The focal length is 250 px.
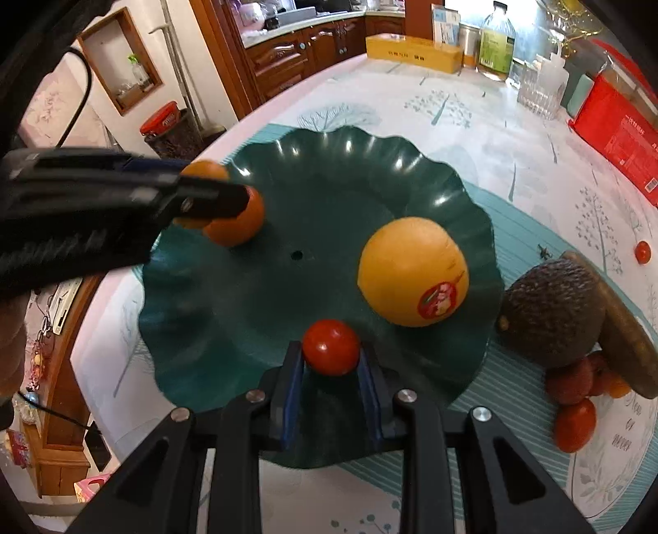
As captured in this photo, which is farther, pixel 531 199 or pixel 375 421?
pixel 531 199

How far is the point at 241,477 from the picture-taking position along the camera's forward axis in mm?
45

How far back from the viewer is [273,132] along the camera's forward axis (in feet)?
0.800

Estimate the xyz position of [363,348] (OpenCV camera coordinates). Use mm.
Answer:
(15, 30, 111)

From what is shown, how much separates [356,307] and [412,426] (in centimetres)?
8.4

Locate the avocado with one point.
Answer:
(551, 312)

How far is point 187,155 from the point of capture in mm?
928

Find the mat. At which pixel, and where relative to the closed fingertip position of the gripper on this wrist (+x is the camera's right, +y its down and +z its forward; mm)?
(506, 382), offset (106, 24, -13)

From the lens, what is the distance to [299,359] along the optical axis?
0.350 feet

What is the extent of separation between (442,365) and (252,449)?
0.094 meters

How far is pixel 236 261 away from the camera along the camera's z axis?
0.166m

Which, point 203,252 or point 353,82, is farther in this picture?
point 353,82

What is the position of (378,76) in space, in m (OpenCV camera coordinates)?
(0.076, -0.327, 0.293)

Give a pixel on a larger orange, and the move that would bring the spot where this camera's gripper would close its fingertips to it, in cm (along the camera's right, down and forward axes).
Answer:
[412, 271], offset (3.3, -4.1, -2.9)

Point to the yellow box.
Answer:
(413,51)

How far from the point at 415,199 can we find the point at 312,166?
87 mm

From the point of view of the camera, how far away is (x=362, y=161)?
181 millimetres

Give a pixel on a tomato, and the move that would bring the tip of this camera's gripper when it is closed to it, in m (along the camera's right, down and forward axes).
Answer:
(331, 347), offset (0.000, -0.007, -0.019)

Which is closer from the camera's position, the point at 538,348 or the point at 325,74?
the point at 538,348

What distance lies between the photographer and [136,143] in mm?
850

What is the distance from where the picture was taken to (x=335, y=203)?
0.574ft

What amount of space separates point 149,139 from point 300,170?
3.631ft
